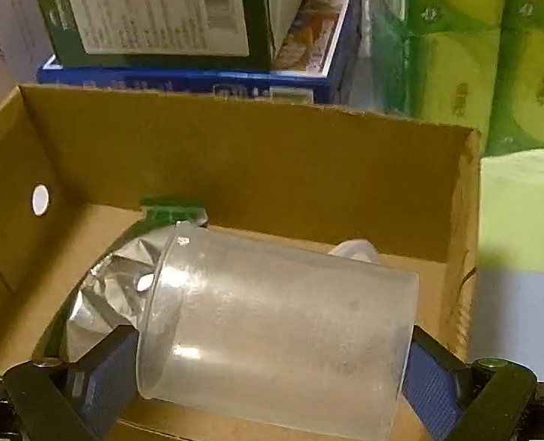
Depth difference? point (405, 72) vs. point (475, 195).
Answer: 5.5 inches.
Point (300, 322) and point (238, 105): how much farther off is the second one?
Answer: 8.6 inches.
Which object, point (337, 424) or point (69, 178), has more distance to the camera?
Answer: Point (69, 178).
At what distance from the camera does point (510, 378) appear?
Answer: 3.5 inches.
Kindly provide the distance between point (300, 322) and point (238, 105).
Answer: 9.5 inches.
